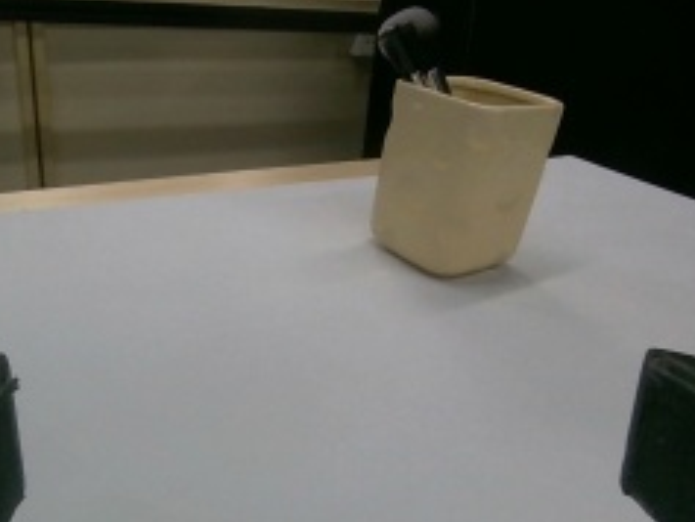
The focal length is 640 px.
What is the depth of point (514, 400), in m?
0.301
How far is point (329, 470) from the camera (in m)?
0.250
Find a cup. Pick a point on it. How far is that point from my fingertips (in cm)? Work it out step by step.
Where the fingertips would meet: pixel (313, 377), depth ≈ 11.4 cm
Cup: pixel (467, 145), depth ≈ 35.8 cm
Forward = object depth - fingertip depth = 35.8 - 11.4 = 24.4 cm
Right of the fingertips ≈ 10.8 cm
Down from the fingertips ≈ -11.5 cm
Distance = √(forward² + right² + down²) = √(24.4² + 10.8² + (-11.5)²) = 29.1 cm
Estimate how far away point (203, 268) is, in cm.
38.8
